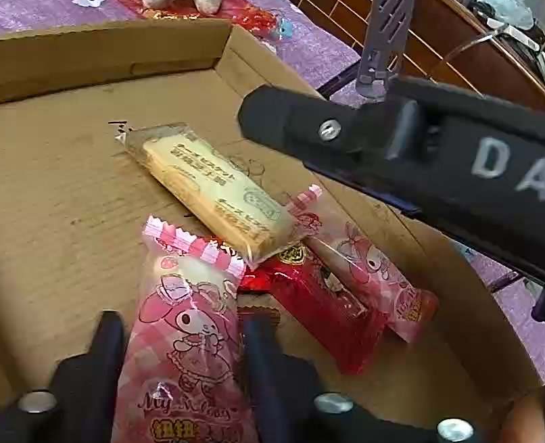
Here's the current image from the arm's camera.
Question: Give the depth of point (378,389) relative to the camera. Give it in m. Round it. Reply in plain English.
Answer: Depth: 0.18 meters.

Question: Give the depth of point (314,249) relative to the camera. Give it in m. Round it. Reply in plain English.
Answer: Depth: 0.19 meters.

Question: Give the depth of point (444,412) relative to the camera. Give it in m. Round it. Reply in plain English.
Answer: Depth: 0.19 meters.

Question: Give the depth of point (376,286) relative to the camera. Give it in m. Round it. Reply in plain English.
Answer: Depth: 0.19 meters.

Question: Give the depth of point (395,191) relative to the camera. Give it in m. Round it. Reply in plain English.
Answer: Depth: 0.07 meters.

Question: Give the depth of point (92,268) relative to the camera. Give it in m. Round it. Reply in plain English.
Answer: Depth: 0.15 meters.

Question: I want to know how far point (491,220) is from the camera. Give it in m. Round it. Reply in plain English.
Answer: It's roughly 0.05 meters from the lens.

